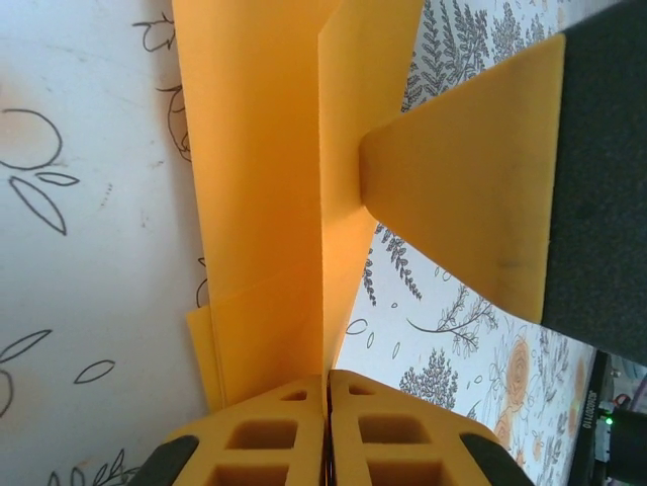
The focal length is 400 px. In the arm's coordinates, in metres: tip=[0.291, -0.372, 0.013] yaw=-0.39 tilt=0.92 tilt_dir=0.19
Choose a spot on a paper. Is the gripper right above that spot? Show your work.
Paper: at (263, 204)
Spot straight below the gripper: (302, 383)
Gap right in the picture ~ -0.016 m
Gap up in the picture ~ 0.043 m
Picture right, in the arm's axes = (cos(yaw), sin(yaw)) = (cos(-0.39), sin(-0.39)) = (0.925, -0.380)
Picture up, in the arm's axes = (-sin(yaw), cos(yaw)) = (0.380, 0.925)
Move = gap right * picture right + gap up * picture up = -0.016 * (0.925, -0.380) + 0.043 * (0.380, 0.925) = (0.002, 0.046) m
Target = tip + move = (0.291, -0.372) + (0.002, 0.046) = (0.293, -0.326) m
Length of the move = sqrt(0.002**2 + 0.046**2) = 0.046 m
Lined up (within 0.02 m)? 0.046 >= 0.02, so no
